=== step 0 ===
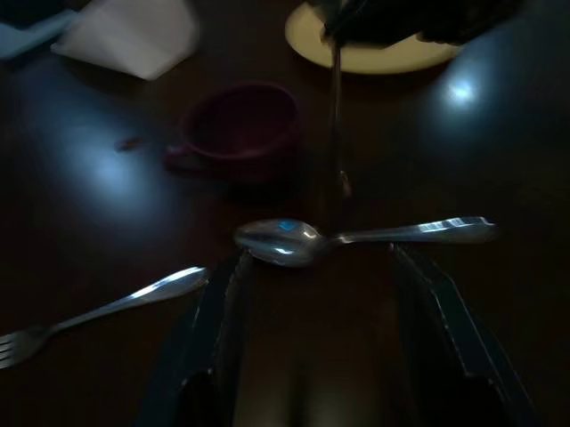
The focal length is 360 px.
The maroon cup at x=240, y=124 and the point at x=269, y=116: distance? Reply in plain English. Just about 26 mm.
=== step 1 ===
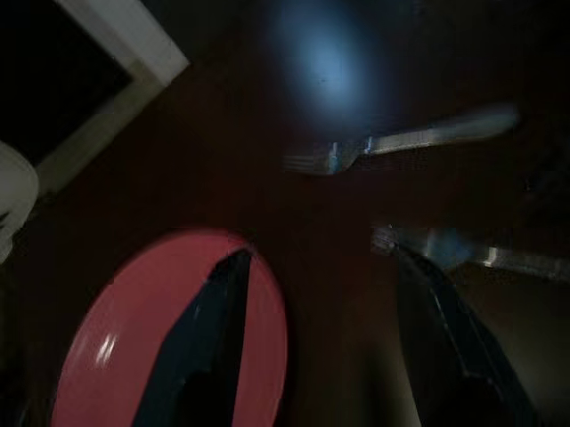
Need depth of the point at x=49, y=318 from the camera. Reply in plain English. I'd estimate 377 mm.
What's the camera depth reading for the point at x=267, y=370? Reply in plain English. Roughly 229 mm from the viewpoint.
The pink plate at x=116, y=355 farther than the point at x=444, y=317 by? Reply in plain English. 232 mm.
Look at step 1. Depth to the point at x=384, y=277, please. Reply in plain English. 230 mm or so.
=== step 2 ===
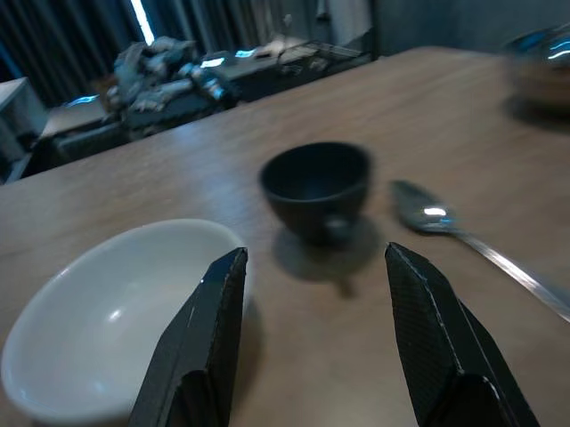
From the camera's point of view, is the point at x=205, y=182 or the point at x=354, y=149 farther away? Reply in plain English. The point at x=205, y=182 is more distant.
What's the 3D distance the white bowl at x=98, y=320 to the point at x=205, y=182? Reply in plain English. Close to 225 mm.
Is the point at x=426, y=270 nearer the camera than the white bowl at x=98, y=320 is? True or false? true
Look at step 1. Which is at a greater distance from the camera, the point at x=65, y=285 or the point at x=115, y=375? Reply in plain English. Farther: the point at x=65, y=285
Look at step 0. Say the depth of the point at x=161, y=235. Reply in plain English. Roughly 285 mm from the viewpoint.
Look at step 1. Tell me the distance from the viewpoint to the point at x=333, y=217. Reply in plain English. The depth is 271 mm.
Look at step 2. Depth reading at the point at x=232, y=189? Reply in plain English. Roughly 417 mm.
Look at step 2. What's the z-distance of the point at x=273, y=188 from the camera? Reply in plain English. I'd say 295 mm.
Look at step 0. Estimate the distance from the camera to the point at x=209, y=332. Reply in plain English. About 71 mm from the camera.
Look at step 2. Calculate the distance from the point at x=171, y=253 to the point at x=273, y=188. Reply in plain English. 96 mm
